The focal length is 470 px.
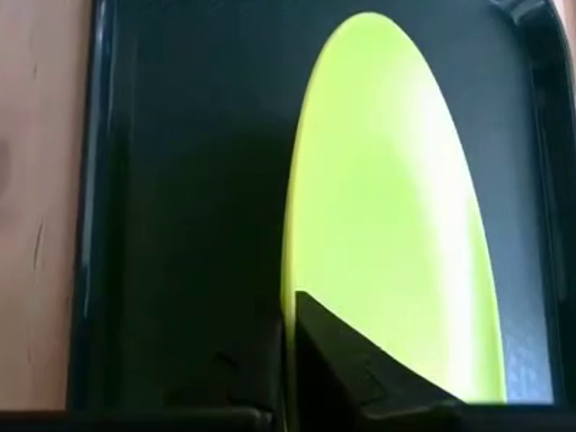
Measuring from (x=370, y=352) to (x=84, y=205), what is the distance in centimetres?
12.1

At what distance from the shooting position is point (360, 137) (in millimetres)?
190

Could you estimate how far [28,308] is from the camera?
142mm

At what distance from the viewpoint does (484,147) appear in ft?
1.085

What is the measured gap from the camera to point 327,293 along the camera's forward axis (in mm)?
163

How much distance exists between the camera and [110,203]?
16.4cm

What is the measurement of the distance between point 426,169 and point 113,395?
161 millimetres

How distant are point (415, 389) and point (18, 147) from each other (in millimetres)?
145

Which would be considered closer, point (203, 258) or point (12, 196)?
point (12, 196)

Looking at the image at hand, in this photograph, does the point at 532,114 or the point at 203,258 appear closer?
the point at 203,258

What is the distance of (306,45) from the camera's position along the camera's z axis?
0.791 feet

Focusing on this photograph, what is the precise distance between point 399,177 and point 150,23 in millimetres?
122

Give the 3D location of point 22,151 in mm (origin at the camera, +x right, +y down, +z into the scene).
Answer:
(-90, -22, 150)

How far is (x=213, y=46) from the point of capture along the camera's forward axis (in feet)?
0.674

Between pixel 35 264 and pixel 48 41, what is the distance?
81 mm

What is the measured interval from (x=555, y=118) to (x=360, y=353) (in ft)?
1.246

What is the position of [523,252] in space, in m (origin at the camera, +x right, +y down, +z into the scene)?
(0.163, 0.026, 0.342)

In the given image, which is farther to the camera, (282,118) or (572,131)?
(572,131)

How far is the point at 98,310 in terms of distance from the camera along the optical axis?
0.156m

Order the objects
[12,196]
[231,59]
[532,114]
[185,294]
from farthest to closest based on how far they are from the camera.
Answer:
1. [532,114]
2. [231,59]
3. [185,294]
4. [12,196]

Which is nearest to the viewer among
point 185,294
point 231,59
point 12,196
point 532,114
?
point 12,196

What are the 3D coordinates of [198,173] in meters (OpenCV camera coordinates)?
(-0.037, -0.017, 0.190)

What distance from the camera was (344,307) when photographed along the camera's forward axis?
16.8 centimetres
